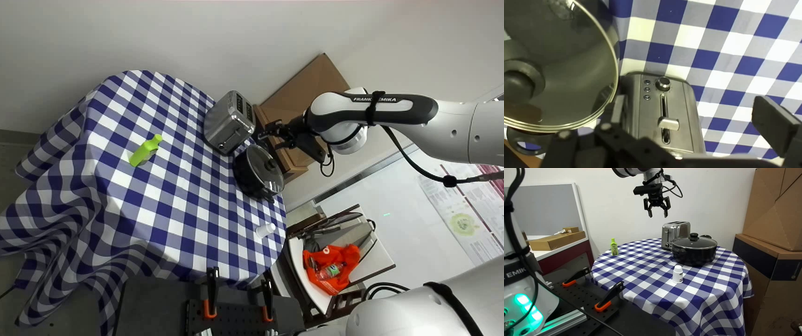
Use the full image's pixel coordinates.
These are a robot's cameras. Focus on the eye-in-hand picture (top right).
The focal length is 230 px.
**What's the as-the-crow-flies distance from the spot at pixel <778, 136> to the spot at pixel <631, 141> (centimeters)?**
8.7

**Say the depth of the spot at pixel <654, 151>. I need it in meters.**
0.093

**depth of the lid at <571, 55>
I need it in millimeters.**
312

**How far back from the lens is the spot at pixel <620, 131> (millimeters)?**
113

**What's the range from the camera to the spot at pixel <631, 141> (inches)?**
4.0

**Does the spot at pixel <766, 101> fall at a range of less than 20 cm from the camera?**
yes

